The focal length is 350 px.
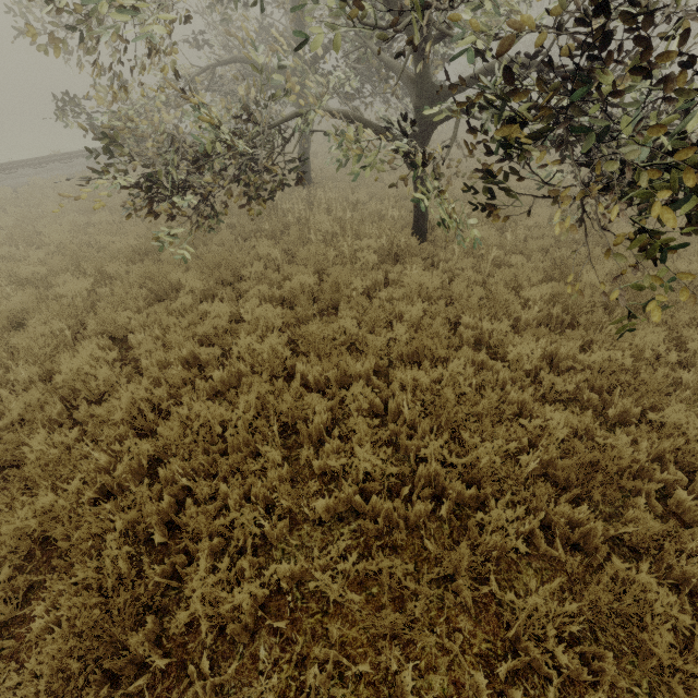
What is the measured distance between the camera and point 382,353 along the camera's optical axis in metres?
5.25

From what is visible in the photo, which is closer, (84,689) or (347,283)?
(84,689)

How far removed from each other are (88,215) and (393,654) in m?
14.2

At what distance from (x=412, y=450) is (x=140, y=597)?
2.79 meters

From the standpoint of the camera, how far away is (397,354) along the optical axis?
5453 mm

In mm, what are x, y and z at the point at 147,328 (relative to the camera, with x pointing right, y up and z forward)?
(-3396, 341, 5891)

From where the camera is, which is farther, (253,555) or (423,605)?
(253,555)

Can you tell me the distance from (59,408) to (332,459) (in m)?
3.88

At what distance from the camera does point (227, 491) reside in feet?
12.3

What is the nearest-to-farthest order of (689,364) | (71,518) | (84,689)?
(84,689) < (71,518) < (689,364)

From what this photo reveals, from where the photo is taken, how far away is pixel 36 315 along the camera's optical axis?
6.23 metres

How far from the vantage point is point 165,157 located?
6.27 meters

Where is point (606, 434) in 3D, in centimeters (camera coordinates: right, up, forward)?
(299, -99, 405)

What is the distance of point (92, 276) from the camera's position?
761 centimetres

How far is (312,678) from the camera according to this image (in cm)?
247

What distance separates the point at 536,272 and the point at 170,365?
665 cm

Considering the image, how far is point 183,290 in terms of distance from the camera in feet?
22.1

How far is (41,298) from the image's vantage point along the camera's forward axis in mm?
7496

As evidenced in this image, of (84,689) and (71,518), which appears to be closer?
(84,689)

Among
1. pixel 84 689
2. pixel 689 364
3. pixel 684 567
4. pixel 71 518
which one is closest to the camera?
pixel 84 689

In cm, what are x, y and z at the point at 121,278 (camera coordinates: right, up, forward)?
(-489, 151, 750)
